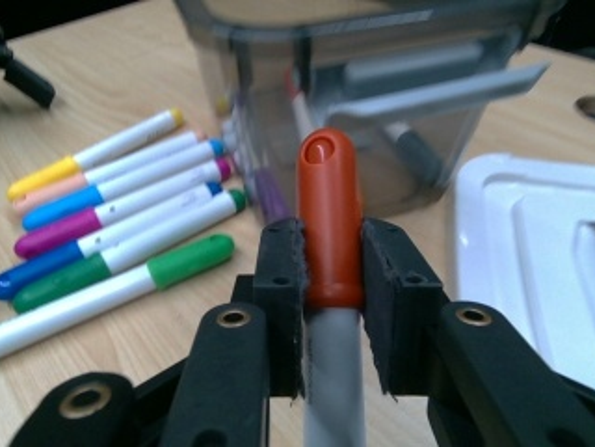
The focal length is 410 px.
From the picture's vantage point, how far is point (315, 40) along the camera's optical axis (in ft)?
0.441

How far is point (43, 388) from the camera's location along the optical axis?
0.184 m

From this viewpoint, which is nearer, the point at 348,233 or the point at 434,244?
the point at 348,233

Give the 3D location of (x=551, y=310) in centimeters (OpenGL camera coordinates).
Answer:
(12.3, -4.2, -19.4)

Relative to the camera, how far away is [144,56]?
427 mm

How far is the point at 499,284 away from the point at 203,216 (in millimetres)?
167

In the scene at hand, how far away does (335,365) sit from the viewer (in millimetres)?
87

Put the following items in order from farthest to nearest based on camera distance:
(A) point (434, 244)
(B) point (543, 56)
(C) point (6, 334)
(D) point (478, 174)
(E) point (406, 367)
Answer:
(B) point (543, 56) → (D) point (478, 174) → (A) point (434, 244) → (C) point (6, 334) → (E) point (406, 367)

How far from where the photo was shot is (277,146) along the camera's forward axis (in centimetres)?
17.8

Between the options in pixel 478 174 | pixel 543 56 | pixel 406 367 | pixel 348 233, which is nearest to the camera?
pixel 406 367

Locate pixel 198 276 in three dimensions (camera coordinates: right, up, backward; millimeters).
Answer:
(-55, -30, -225)

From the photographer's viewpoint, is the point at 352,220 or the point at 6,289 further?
the point at 6,289

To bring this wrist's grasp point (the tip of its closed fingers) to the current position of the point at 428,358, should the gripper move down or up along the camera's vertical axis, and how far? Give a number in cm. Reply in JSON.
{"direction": "down", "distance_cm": 1.8}

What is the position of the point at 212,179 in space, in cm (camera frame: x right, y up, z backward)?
(-5.6, 2.9, -26.9)

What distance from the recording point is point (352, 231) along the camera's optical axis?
0.101 metres

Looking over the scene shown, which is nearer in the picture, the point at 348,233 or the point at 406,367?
the point at 406,367

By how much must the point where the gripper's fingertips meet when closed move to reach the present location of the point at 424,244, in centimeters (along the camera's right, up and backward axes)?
(6.5, -0.6, -12.3)

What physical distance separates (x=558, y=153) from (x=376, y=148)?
7.01 inches

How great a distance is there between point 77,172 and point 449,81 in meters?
0.243

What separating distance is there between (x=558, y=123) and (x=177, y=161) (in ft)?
0.961

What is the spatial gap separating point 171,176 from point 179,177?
0.017m

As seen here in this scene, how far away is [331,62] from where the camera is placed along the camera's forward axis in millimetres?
143

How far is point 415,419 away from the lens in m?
0.170

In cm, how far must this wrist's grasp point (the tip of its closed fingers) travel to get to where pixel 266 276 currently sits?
4.0

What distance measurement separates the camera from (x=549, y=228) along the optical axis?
0.757 ft

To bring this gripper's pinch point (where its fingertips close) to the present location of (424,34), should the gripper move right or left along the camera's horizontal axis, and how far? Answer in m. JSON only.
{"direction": "right", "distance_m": 0.038}
